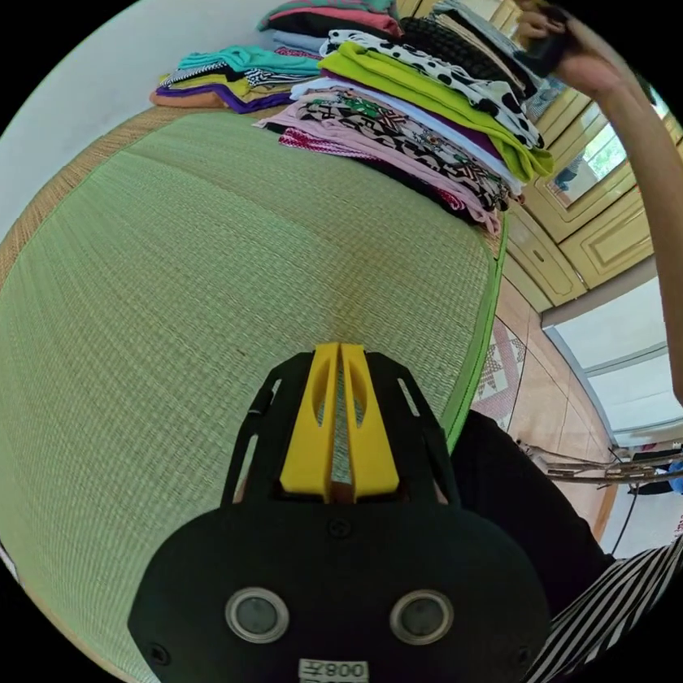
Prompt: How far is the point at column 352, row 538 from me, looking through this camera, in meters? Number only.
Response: 0.04

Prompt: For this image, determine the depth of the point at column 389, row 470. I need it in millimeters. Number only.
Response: 63

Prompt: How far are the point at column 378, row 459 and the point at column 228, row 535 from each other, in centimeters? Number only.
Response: 5

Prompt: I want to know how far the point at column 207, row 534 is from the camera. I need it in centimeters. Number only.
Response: 4

